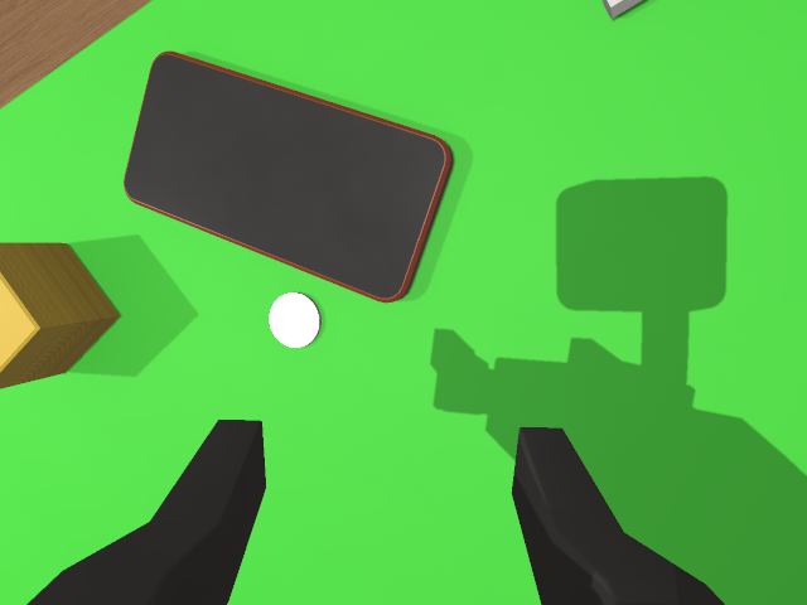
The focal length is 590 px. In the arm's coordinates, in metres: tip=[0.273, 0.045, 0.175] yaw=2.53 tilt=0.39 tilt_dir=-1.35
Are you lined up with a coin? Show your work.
Coin: at (295, 319)
Spot straight below the gripper: (491, 343)
Offset right in the picture ≈ -0.084 m
Offset up in the picture ≈ 0.005 m
Picture right, in the arm's axes = (cos(yaw), sin(yaw)) = (cos(2.53), sin(2.53)) = (-0.819, 0.574)
Picture up, in the arm's axes = (-sin(yaw), cos(yaw)) = (-0.574, -0.819)
Move = offset right · picture right + offset up · picture up = -0.084 · (-0.819, 0.574) + 0.005 · (-0.574, -0.819) = (0.066, -0.052) m
Goal = tip + move = (0.273, 0.045) + (0.066, -0.052) = (0.339, -0.007) m
Distance to move = √(0.066² + (-0.052)²) = 0.084 m
Lined up (within 0.02 m)? 0.084 ≥ 0.02, so no
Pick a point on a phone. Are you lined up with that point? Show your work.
Phone: at (288, 174)
Spot straight below the gripper: (491, 343)
Offset right in the picture ≈ -0.085 m
Offset up in the picture ≈ 0.065 m
Picture right, in the arm's axes = (cos(yaw), sin(yaw)) = (cos(2.53), sin(2.53)) = (-0.819, 0.574)
Picture up, in the arm's axes = (-sin(yaw), cos(yaw)) = (-0.574, -0.819)
Move = offset right · picture right + offset up · picture up = -0.085 · (-0.819, 0.574) + 0.065 · (-0.574, -0.819) = (0.032, -0.102) m
Goal = tip + move = (0.273, 0.045) + (0.032, -0.102) = (0.305, -0.057) m
Distance to move = √(0.032² + (-0.102)²) = 0.107 m
Lined up (within 0.02 m)? 0.107 ≥ 0.02, so no
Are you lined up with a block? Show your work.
Block: at (47, 311)
Spot straight below the gripper: (491, 343)
Offset right in the picture ≈ -0.182 m
Offset up in the picture ≈ 0.005 m
Picture right, in the arm's axes = (cos(yaw), sin(yaw)) = (cos(2.53), sin(2.53)) = (-0.819, 0.574)
Picture up, in the arm's axes = (-sin(yaw), cos(yaw)) = (-0.574, -0.819)
Move = offset right · picture right + offset up · picture up = -0.182 · (-0.819, 0.574) + 0.005 · (-0.574, -0.819) = (0.146, -0.109) m
Goal = tip + move = (0.273, 0.045) + (0.146, -0.109) = (0.419, -0.064) m
Distance to move = √(0.146² + (-0.109)²) = 0.182 m
Lined up (within 0.02 m)? 0.182 ≥ 0.02, so no
